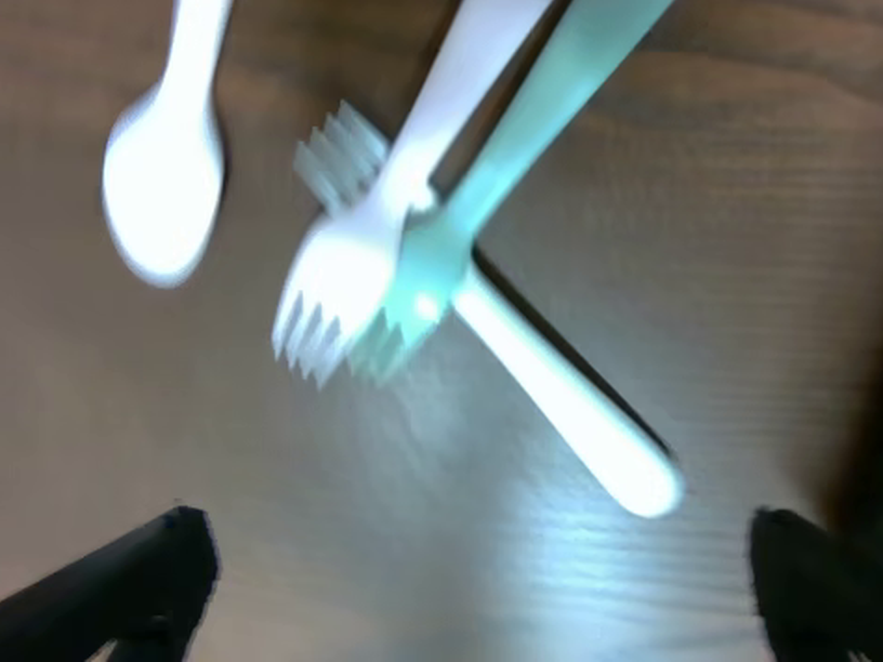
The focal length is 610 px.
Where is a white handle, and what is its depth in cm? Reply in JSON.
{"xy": [625, 458], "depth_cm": 20.4}
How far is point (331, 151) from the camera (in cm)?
17.2
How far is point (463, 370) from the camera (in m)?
0.195
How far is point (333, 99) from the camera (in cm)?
16.8
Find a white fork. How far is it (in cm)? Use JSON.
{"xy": [344, 264], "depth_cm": 16.4}
